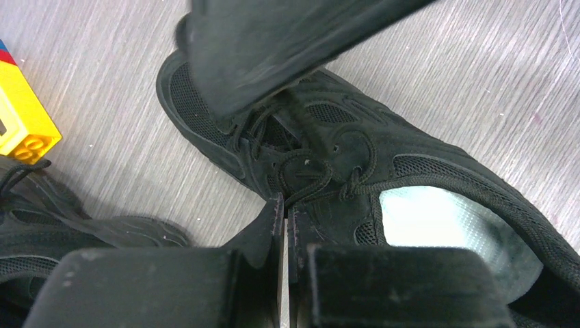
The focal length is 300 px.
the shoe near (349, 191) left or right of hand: right
